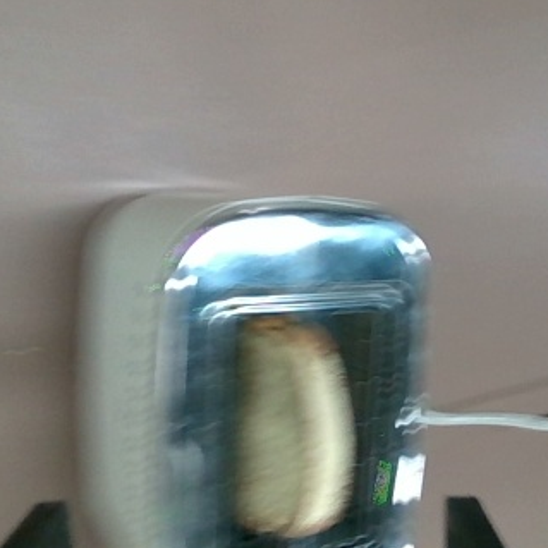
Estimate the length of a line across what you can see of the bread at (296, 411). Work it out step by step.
Physical span ≈ 10.5 cm
Endpoints: (293, 538), (299, 322)
Span in pixels = √((299 − 293)² + (538 − 322)²) = 216 px
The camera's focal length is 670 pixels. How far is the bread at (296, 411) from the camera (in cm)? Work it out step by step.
Depth = focal length × physical span ÷ span in pixels = 670 × 10.5 ÷ 216 = 32.6 cm
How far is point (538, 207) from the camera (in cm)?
67.2
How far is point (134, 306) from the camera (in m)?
0.343
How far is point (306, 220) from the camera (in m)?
0.332
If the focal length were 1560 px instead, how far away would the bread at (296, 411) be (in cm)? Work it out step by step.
Depth = focal length × physical span ÷ span in pixels = 1560 × 10.5 ÷ 216 = 75.8 cm
